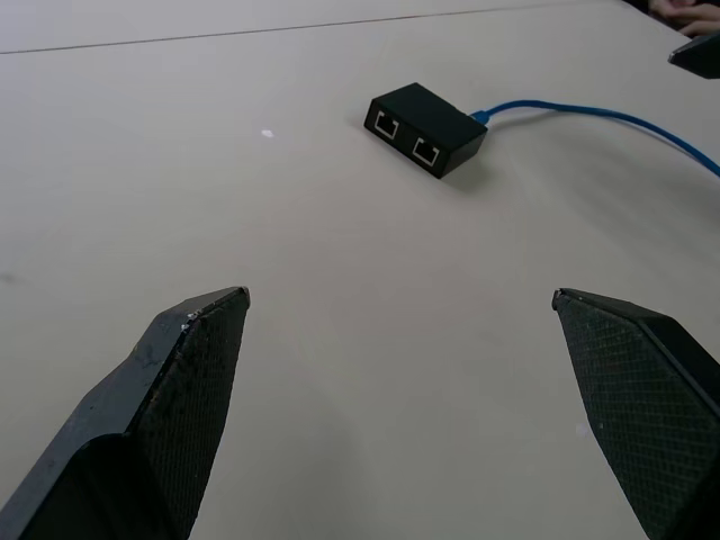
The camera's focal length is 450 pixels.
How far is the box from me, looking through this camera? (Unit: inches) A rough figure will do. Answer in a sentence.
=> I'd estimate 10 inches.
